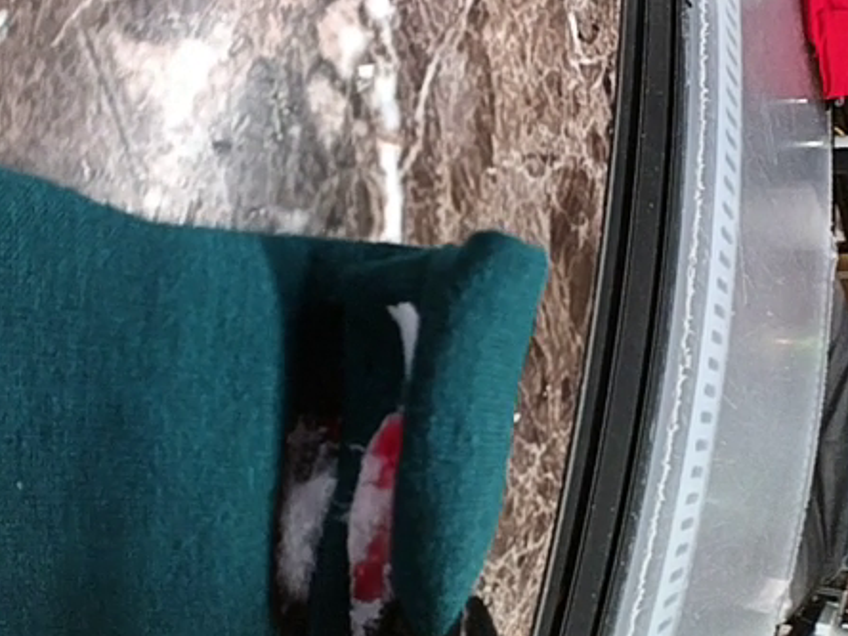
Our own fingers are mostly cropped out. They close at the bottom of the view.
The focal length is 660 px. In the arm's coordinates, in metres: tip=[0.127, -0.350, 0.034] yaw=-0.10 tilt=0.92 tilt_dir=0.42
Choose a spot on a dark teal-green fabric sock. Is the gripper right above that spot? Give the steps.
Dark teal-green fabric sock: at (69, 379)
Where the gripper would land: (336, 577)
Offset right in the picture: about -0.045 m
Offset up in the picture: about 0.042 m
Picture right, in the arm's axes = (cos(yaw), sin(yaw)) = (cos(-0.10), sin(-0.10)) = (0.995, -0.100)
Picture up, in the arm's axes = (-sin(yaw), cos(yaw)) = (0.100, 0.995)
Move = offset right * picture right + offset up * picture up = -0.045 * (0.995, -0.100) + 0.042 * (0.100, 0.995) = (-0.041, 0.046) m
New position = tip + move = (0.127, -0.350) + (-0.041, 0.046) = (0.086, -0.304) m
Length of the move = sqrt((-0.041)^2 + 0.046^2) = 0.062 m
Lined up (within 0.02 m)? 0.062 >= 0.02, so no
